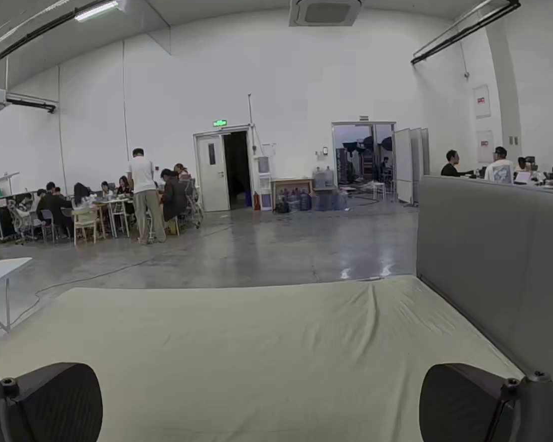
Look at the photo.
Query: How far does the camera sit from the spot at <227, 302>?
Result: ~1235 mm
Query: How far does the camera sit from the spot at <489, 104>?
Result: ~5594 mm
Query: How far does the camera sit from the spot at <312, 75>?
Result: ~6510 mm
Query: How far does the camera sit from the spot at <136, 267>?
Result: ~3311 mm
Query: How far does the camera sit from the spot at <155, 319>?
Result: ~1080 mm
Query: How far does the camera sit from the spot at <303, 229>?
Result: ~4846 mm
